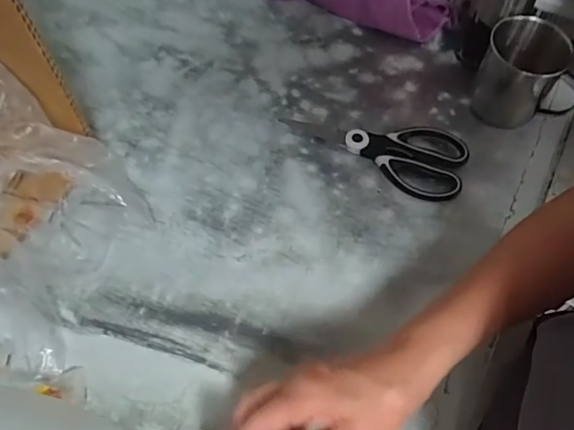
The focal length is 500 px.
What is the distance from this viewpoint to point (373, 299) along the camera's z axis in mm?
423

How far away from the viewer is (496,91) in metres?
0.540

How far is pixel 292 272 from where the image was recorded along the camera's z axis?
1.448ft

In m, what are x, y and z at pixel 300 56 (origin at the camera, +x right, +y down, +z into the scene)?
(0.018, -0.187, 0.603)

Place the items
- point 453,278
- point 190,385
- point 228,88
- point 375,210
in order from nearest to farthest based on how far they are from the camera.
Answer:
point 190,385, point 453,278, point 375,210, point 228,88

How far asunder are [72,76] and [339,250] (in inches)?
14.35

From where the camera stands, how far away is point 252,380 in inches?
15.45

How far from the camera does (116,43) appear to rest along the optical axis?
2.016 ft

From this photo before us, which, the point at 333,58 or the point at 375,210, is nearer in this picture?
the point at 375,210

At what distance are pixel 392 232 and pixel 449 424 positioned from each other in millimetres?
177

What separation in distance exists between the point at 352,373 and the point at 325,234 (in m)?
0.176

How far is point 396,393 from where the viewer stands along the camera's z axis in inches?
11.93

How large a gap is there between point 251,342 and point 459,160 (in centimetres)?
27.8

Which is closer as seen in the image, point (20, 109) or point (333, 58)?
point (20, 109)

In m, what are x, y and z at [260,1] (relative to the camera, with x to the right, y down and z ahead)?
(-0.031, -0.272, 0.661)

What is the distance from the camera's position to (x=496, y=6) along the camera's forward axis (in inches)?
20.31

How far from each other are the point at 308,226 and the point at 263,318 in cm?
10.1

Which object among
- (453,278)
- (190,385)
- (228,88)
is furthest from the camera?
(228,88)

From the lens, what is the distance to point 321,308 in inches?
16.51

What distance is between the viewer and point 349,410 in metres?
0.302

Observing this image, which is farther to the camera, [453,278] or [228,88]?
[228,88]

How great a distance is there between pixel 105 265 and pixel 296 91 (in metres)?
0.275

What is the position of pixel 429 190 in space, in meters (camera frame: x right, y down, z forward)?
(0.141, -0.024, 0.483)
